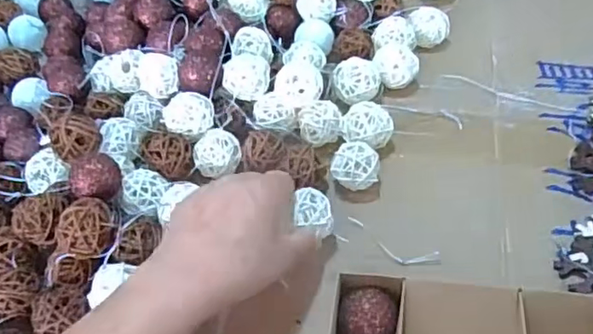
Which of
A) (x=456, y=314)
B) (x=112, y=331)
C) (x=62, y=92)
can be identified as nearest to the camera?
(x=112, y=331)

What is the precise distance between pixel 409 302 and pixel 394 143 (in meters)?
0.17

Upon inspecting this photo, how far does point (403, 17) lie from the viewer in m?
0.54

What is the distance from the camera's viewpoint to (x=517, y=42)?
561mm

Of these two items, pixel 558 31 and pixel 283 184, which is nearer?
pixel 283 184

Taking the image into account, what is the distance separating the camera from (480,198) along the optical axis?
1.466 feet

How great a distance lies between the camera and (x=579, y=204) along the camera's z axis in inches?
16.97

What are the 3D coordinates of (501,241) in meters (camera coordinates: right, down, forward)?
(0.150, 0.055, 0.418)

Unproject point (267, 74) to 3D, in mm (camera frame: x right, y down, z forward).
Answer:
(-25, -78, 480)

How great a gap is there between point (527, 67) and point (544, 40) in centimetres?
4.5

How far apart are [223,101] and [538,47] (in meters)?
0.31

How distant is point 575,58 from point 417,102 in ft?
0.53

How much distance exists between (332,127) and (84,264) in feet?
0.71

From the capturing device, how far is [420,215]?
440 mm

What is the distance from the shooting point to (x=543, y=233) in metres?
0.42

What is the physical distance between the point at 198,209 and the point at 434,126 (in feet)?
0.80

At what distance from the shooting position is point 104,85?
528mm

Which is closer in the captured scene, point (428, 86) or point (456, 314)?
point (456, 314)

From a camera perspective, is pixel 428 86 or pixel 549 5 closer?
pixel 428 86

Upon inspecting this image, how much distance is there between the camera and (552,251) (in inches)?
16.10

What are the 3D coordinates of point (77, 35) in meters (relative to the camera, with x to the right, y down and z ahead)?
(-0.228, -0.137, 0.593)

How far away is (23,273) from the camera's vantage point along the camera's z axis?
401 millimetres

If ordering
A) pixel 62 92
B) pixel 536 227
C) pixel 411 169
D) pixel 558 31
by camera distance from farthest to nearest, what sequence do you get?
pixel 558 31
pixel 62 92
pixel 411 169
pixel 536 227
